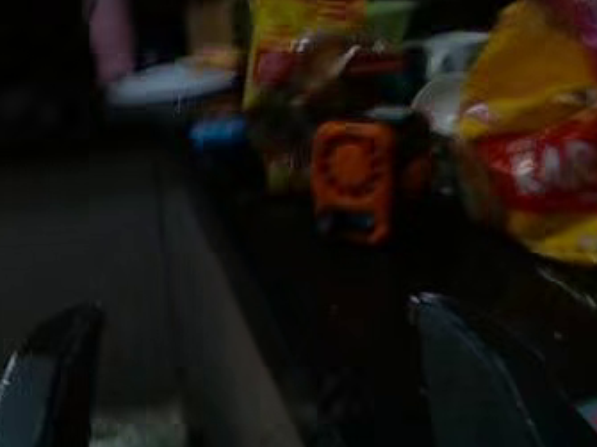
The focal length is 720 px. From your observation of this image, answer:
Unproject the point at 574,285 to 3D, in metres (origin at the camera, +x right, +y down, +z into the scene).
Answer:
(0.157, 0.035, 0.436)

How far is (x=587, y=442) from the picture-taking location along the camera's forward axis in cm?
8.0

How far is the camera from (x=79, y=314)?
0.099 metres

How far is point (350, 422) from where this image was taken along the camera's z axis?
32.7 centimetres

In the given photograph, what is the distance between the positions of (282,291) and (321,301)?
0.102ft

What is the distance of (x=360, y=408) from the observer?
337mm

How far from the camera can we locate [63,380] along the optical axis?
81 millimetres

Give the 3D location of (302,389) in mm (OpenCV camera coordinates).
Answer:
(1, 84, 368)

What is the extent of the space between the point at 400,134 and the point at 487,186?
0.218 feet

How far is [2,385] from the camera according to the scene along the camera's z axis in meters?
0.078

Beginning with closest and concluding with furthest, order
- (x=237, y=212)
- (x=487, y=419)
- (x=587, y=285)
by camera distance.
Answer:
(x=487, y=419), (x=587, y=285), (x=237, y=212)

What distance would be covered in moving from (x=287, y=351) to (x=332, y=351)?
0.084 feet

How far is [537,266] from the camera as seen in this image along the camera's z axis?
1.533ft

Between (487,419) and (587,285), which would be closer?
(487,419)

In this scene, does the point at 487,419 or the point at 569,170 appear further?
the point at 569,170

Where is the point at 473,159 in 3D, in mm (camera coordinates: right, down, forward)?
(116, -44, 503)

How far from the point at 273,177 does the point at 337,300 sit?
257 millimetres

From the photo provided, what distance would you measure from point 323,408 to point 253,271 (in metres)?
0.176

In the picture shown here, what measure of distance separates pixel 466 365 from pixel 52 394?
52 millimetres

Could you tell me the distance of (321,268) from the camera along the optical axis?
49.9 centimetres

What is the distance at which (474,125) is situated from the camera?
0.499 m

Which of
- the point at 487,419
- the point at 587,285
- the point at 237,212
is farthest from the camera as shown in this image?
the point at 237,212
